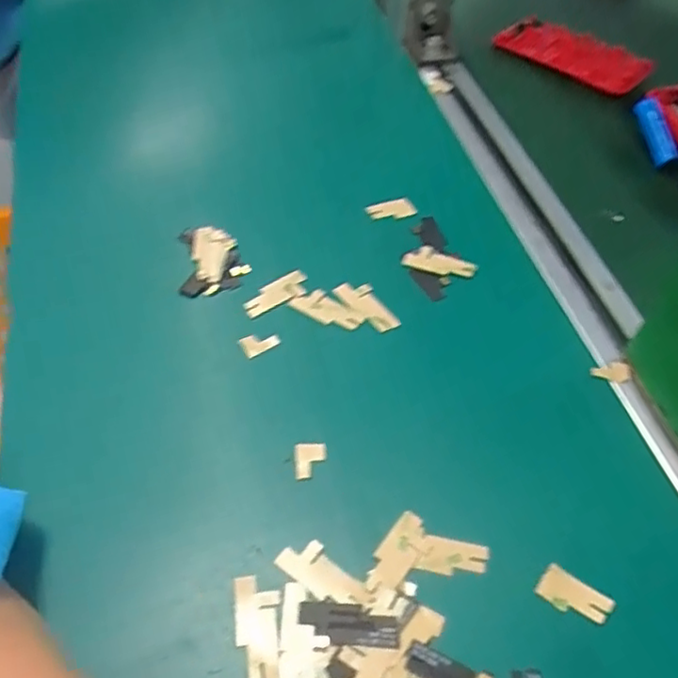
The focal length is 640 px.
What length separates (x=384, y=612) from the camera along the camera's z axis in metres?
0.256

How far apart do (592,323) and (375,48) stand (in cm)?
35.6

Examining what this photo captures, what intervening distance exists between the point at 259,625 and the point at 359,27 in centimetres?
51.3

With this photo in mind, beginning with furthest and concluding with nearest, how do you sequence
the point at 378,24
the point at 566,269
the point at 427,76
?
the point at 378,24, the point at 427,76, the point at 566,269

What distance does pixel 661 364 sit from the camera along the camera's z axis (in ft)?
1.023

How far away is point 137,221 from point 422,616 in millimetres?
1114

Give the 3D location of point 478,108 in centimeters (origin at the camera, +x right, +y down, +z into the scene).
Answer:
(10.4, -17.2, 47.7)

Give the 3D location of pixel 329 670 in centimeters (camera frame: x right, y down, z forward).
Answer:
(-0.4, 12.7, 24.2)

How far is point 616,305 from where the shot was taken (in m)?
0.371

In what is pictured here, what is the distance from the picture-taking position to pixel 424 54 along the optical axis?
0.505 meters

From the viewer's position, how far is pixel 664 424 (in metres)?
0.314

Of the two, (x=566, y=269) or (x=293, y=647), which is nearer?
(x=293, y=647)

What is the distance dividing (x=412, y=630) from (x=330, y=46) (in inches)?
20.24

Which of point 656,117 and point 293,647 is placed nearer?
point 293,647

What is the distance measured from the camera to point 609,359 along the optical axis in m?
0.341

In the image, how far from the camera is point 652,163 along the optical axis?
450 mm

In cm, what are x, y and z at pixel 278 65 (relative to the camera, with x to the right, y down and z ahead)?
(-6.0, -26.9, 62.7)

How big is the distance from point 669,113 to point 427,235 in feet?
0.716

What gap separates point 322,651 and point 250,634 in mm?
29

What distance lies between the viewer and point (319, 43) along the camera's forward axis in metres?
0.595

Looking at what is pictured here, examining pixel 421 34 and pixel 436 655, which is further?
pixel 421 34

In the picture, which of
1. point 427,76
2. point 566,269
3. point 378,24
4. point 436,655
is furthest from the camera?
point 378,24

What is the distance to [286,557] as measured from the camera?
0.880ft
